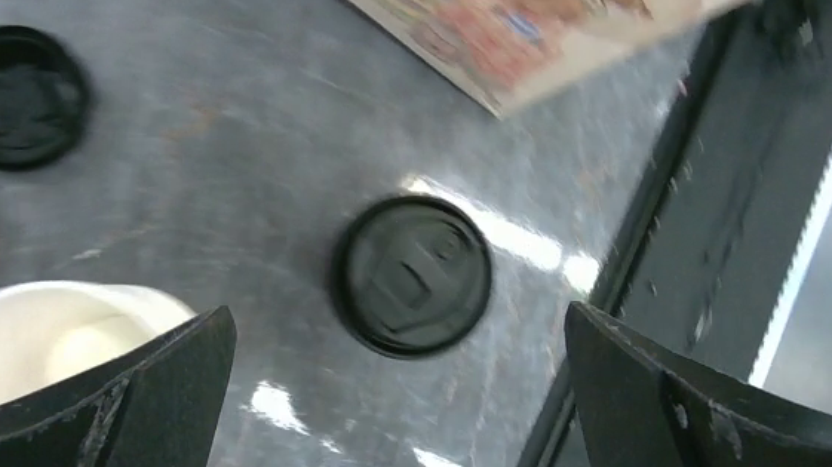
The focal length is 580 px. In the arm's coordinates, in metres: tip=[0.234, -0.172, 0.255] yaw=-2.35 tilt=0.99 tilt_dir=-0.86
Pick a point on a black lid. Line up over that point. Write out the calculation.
Black lid: pixel (411, 279)
Spot straight below the gripper: (368, 315)
Offset right in the image ≈ 0.022 m
Offset up in the image ≈ 0.019 m
Image right, in the arm's axes = (cos(yaw), sin(yaw)) = (cos(-2.35), sin(-2.35)) = (-0.703, -0.711)
Image up, in the arm's axes = (-sin(yaw), cos(yaw)) = (0.711, -0.703)
Move = offset right × image right + offset up × image up = 0.022 × (-0.703, -0.711) + 0.019 × (0.711, -0.703) = (-0.002, -0.029) m
Goal = tip + move = (0.234, -0.172) + (-0.002, -0.029) = (0.232, -0.201) m
Length of the move = √((-0.002)² + (-0.029)²) = 0.029 m
Lined up to begin with (within 0.02 m)? 0.029 ≥ 0.02, so no
